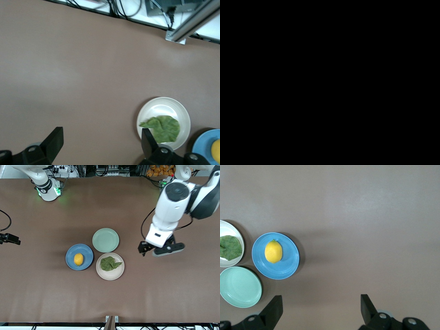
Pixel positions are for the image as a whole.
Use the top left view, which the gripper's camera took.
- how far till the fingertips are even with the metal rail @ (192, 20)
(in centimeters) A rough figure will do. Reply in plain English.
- In the gripper's forward direction, the gap from the tips to the metal rail @ (192, 20) measures 23cm.
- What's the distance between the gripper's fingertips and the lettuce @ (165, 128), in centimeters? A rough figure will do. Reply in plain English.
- Right now, the lettuce @ (165, 128) is 40cm from the gripper tips.
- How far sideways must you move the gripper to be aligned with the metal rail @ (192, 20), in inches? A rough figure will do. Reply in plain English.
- The arm's lateral step to align the jaws with the metal rail @ (192, 20) is 10in to the right.
